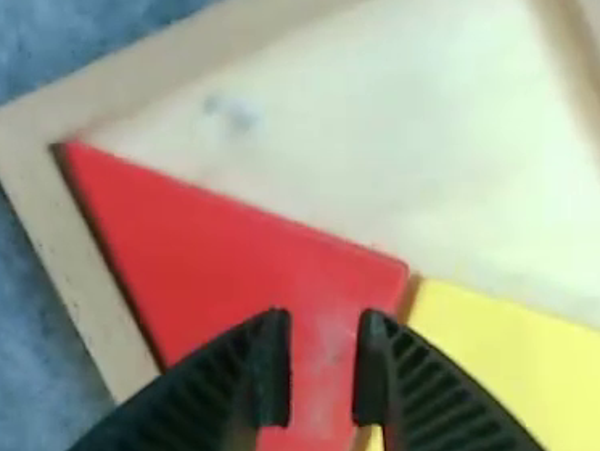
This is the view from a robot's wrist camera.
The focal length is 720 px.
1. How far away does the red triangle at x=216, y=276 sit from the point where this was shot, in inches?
5.4
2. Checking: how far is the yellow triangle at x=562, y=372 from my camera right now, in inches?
5.5
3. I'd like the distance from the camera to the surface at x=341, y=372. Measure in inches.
5.5
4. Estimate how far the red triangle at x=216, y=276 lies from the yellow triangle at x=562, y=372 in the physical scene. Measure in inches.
2.7
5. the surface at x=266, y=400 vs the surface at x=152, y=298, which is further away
surface at x=152, y=298
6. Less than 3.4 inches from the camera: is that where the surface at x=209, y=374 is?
No.
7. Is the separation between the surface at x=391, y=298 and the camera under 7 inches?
Yes.
